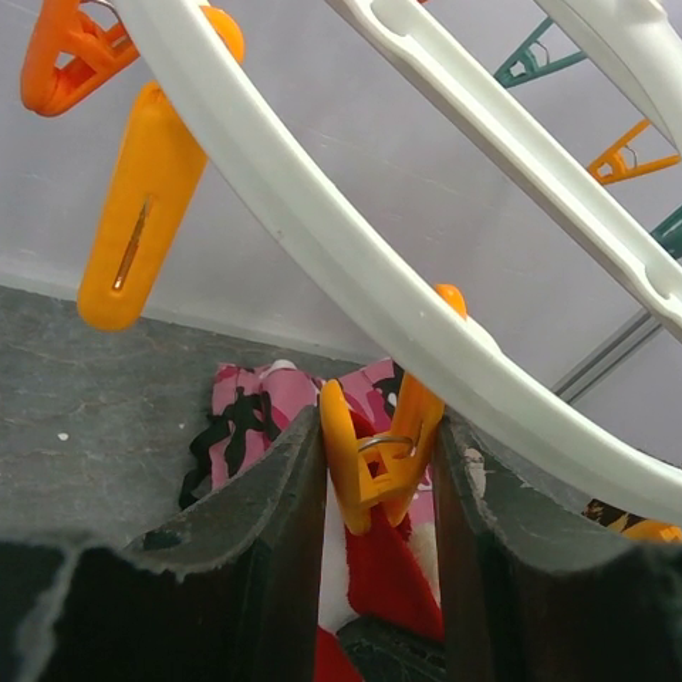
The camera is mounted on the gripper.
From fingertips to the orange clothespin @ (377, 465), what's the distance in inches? 0.8
